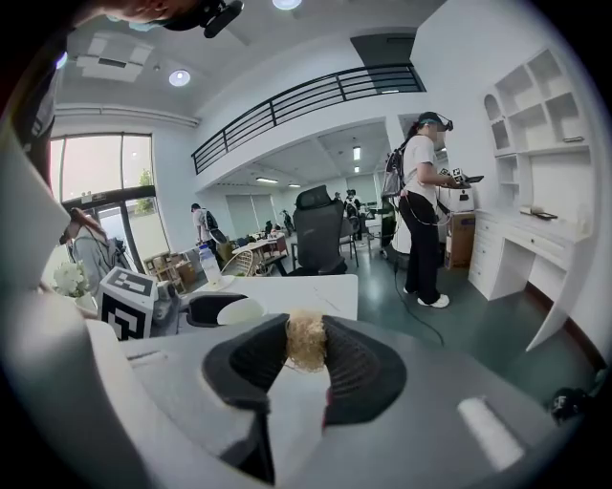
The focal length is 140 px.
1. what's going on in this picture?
a wide-angle view of a bright room with white furniture and a few people, with a black gripper holding a small tan object up front.
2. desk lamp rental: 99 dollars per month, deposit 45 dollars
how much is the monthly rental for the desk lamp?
99 dollars
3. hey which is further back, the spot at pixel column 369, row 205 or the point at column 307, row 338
The spot at pixel column 369, row 205.
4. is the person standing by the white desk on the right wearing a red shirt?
no, it's white
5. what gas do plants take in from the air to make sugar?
carbon dioxide
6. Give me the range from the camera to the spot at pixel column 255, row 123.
8.8 feet.
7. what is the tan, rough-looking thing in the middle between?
the two black gripper fingers
